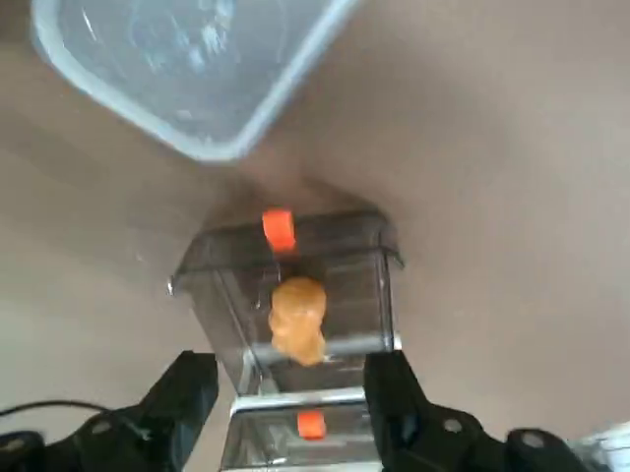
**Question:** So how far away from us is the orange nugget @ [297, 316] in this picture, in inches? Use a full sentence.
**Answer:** The orange nugget @ [297, 316] lies at roughly 9.3in from the camera.

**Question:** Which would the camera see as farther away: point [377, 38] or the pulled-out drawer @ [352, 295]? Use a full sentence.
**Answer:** Between point [377, 38] and the pulled-out drawer @ [352, 295], the object deeper in the scene is the pulled-out drawer @ [352, 295].

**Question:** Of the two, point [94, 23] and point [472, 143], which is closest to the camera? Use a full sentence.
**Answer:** Comparing how far point [94, 23] and point [472, 143] are from the camera, the nearer is point [94, 23].

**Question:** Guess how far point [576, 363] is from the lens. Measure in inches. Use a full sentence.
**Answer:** From the viewpoint of this photo, point [576, 363] is 12.5in away.

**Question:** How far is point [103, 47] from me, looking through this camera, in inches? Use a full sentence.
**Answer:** Point [103, 47] is at a depth of 7.1in.

